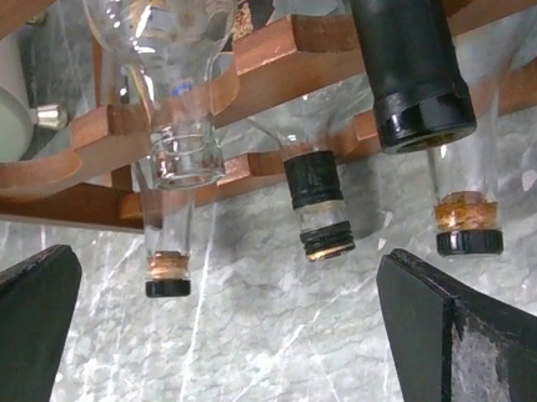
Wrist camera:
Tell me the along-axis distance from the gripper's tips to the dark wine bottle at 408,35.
2.4 in
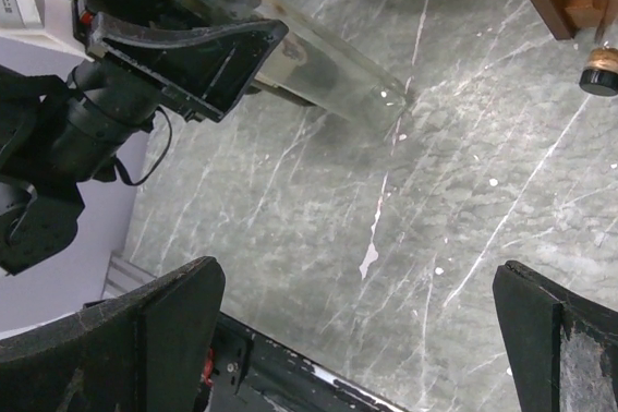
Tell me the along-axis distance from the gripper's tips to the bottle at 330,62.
11.5 in
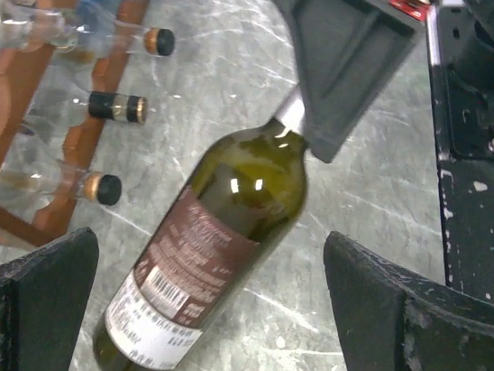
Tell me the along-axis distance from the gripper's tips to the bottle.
1.3 in
